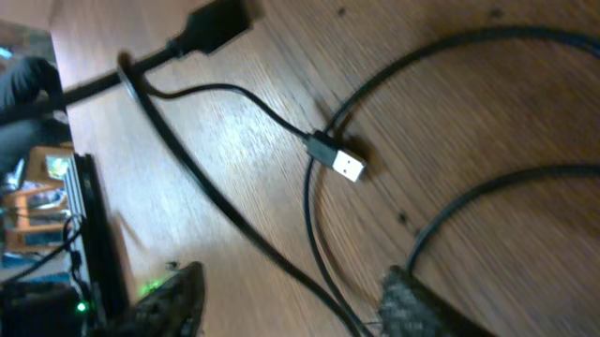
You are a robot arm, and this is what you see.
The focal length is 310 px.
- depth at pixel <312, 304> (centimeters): 17
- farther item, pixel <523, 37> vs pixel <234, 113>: pixel <234, 113>
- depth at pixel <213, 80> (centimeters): 23
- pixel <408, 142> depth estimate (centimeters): 13
